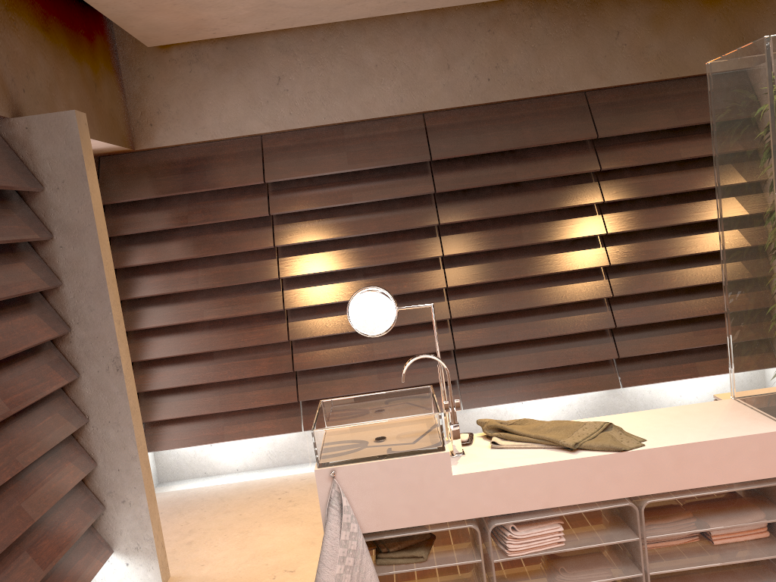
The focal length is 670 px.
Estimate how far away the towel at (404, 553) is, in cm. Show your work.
Edge pixels: (375, 555), (432, 546)
Actual span ≈ 19.5 cm
Span in pixels = √((432 - 375)² + (555 - 546)²) = 58 px
Depth = focal length · actual span / span in pixels = 670 · 19.5 / 58 = 225.3 cm
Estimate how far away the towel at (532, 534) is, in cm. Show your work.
Edge pixels: (495, 542), (563, 533)
Actual span ≈ 23.0 cm
Span in pixels = √((563 - 495)² + (542 - 533)²) = 69 px
Depth = focal length · actual span / span in pixels = 670 · 23.0 / 69 = 223.3 cm
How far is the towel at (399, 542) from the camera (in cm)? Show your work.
Edge pixels: (375, 544), (433, 536)
Actual span ≈ 20.2 cm
Span in pixels = √((433 - 375)² + (544 - 536)²) = 59 px
Depth = focal length · actual span / span in pixels = 670 · 20.2 / 59 = 229.4 cm
